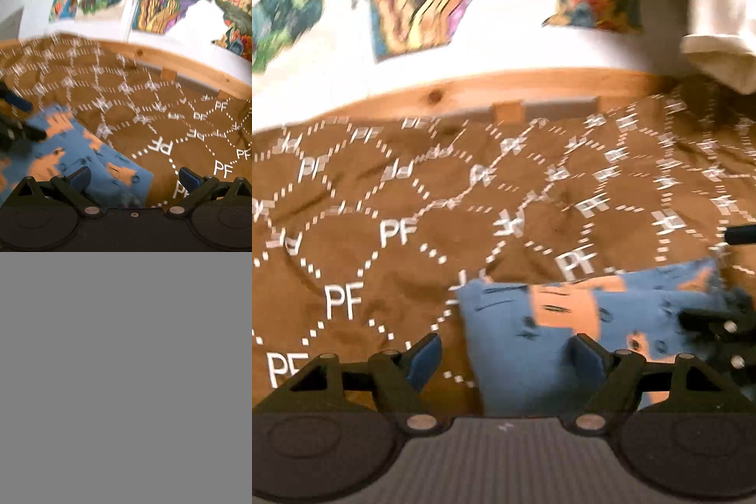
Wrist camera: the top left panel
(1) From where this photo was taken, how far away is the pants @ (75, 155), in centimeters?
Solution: It's roughly 17.1 centimeters from the lens.
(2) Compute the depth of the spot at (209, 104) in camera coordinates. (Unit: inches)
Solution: It's 12.7 inches away.
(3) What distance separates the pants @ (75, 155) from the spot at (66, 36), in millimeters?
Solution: It comes to 426 millimeters.
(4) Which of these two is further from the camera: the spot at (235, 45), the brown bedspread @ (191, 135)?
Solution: It would be the spot at (235, 45).
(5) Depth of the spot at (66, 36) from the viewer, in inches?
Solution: Its depth is about 15.3 inches.
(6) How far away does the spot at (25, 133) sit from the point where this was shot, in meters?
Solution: It's 0.143 meters away.
